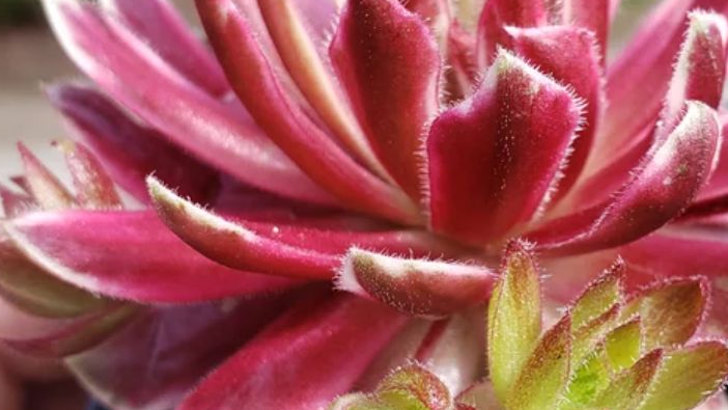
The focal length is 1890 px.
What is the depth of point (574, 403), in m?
0.154
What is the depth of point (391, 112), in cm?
16.5
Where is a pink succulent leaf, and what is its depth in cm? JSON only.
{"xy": [130, 258], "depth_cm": 16.7}
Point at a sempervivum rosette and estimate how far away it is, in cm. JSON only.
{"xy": [458, 181], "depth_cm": 16.3}
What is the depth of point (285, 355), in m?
0.169
